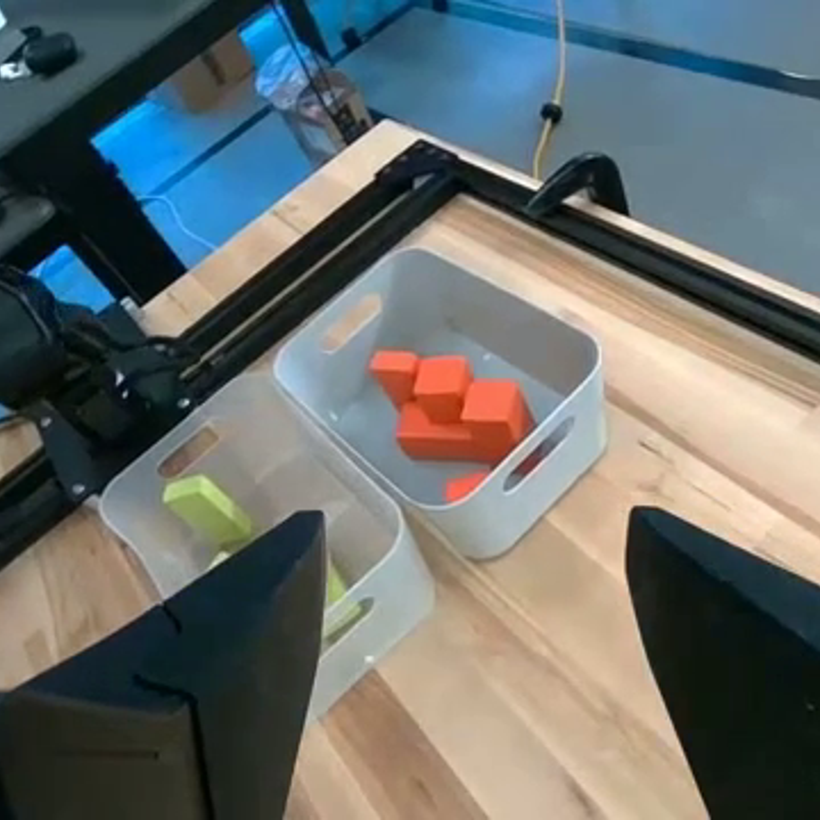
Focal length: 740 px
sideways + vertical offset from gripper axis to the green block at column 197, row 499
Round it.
Left: 16 centimetres; down: 17 centimetres.
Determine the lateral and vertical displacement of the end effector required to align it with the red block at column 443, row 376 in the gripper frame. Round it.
Right: 1 centimetre; down: 9 centimetres.
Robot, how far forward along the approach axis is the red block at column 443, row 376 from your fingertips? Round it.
35 centimetres.
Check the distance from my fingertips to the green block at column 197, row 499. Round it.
41 centimetres.
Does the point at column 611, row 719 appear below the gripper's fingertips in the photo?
Yes.
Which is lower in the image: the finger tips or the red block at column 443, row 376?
In the image, the finger tips appear lower than the red block at column 443, row 376.
